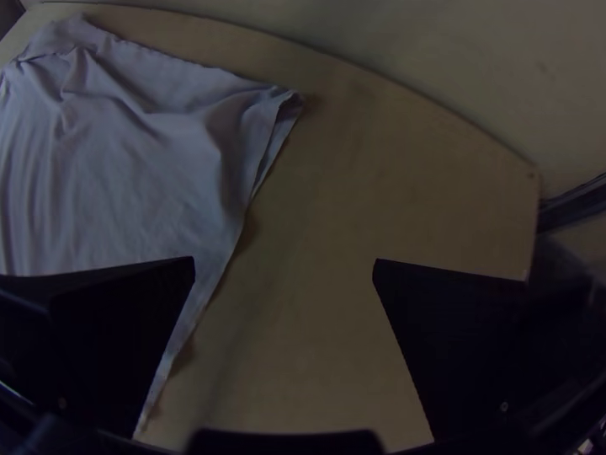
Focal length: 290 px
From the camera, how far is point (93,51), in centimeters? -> 29.7 cm
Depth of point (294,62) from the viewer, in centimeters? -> 32.1 cm
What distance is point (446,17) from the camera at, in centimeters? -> 22.0 cm
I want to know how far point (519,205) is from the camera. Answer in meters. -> 0.320 m
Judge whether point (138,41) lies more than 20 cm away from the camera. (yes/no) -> yes
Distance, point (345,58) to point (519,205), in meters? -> 0.317 m
